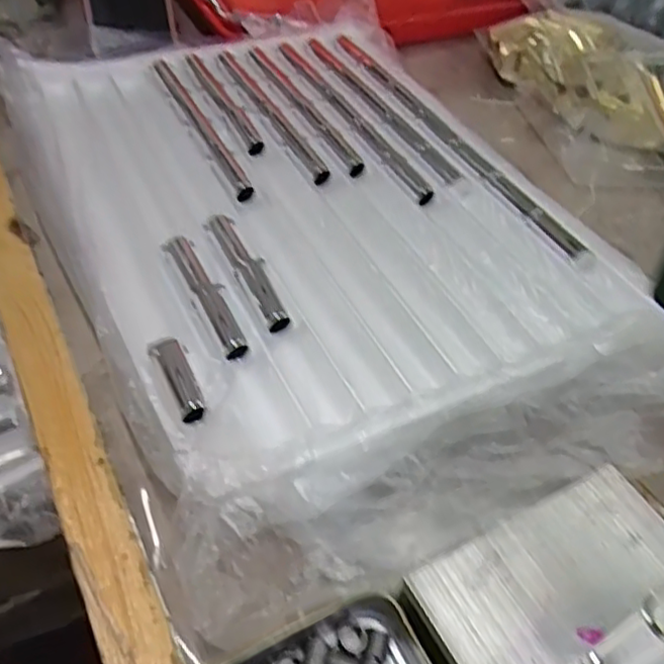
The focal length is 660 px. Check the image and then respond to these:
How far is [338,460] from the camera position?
0.32m

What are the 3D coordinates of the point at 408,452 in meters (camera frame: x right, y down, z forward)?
(0.039, 0.060, 0.334)

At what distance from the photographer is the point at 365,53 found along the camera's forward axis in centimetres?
62.4

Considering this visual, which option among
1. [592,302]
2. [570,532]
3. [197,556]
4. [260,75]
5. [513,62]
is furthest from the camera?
[513,62]

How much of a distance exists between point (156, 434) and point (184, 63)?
0.38 m

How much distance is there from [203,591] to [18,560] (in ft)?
0.89

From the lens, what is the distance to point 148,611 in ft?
0.92

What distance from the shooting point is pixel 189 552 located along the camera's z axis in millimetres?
270

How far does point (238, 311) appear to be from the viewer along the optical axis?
1.252ft

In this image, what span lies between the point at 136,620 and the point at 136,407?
0.333ft

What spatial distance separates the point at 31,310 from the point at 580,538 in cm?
30.5

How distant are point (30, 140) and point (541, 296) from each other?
37.5 centimetres

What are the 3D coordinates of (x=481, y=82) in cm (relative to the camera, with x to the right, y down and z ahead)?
(15.7, -26.3, 70.4)

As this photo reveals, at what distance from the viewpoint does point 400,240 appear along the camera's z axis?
0.44 metres

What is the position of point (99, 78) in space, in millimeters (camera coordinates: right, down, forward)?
(-196, -214, 560)

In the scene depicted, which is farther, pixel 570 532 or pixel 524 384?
pixel 524 384

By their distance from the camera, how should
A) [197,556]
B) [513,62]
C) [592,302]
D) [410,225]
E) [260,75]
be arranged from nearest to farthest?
1. [197,556]
2. [592,302]
3. [410,225]
4. [260,75]
5. [513,62]

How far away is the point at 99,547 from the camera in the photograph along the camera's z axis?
29.6 cm

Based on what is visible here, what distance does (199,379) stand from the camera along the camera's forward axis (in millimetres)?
344

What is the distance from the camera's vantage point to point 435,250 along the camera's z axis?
0.44 meters

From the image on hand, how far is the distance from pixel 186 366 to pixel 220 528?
102 mm

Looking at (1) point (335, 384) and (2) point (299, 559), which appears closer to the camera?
(2) point (299, 559)
